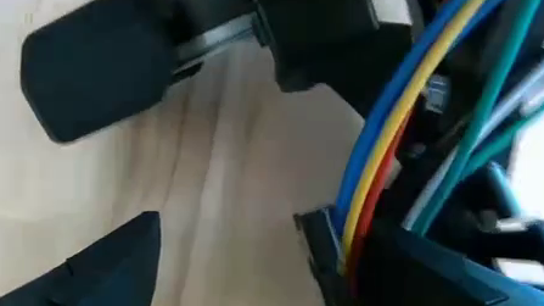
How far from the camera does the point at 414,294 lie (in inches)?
3.09

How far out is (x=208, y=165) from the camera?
13.1cm

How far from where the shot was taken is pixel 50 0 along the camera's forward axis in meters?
0.141

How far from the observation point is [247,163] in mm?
133

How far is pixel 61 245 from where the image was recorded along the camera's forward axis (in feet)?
0.392

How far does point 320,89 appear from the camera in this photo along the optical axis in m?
0.142

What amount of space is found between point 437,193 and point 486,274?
0.089ft

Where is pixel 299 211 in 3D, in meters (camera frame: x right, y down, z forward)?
(0.009, 0.019, 0.130)

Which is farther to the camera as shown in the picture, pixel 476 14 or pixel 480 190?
pixel 480 190

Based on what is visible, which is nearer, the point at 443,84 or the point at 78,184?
the point at 443,84

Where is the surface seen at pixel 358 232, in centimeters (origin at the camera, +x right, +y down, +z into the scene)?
(2.0, 1.8, 9.3)

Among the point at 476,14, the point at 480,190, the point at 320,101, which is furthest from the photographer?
the point at 320,101

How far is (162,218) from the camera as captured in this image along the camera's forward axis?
12.5 cm

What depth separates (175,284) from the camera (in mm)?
120

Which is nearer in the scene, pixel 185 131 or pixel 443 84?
pixel 443 84

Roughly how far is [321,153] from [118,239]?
7.6 centimetres

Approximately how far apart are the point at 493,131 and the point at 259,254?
0.072m

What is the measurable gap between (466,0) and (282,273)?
0.087 meters

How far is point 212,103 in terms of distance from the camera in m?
0.137

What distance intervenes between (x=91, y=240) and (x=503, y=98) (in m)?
0.119

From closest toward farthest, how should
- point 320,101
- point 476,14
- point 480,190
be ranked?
point 476,14 → point 480,190 → point 320,101

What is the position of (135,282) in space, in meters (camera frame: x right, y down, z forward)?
(-0.029, 0.027, 0.081)

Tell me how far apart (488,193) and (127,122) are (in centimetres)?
11.0
